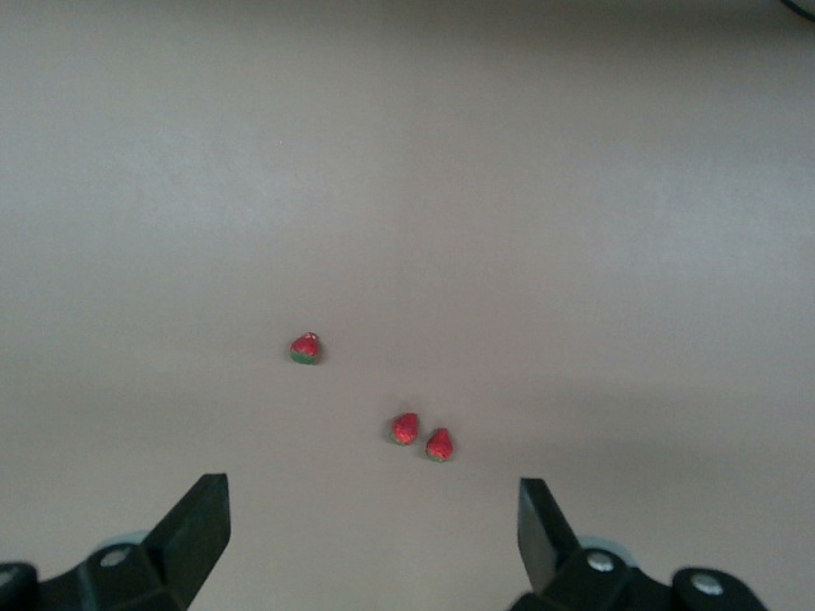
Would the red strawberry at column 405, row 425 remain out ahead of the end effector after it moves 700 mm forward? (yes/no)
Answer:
No.
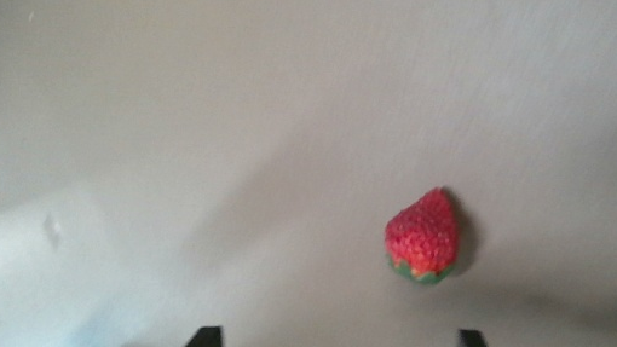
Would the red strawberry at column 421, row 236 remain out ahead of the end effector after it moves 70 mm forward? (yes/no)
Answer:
No.
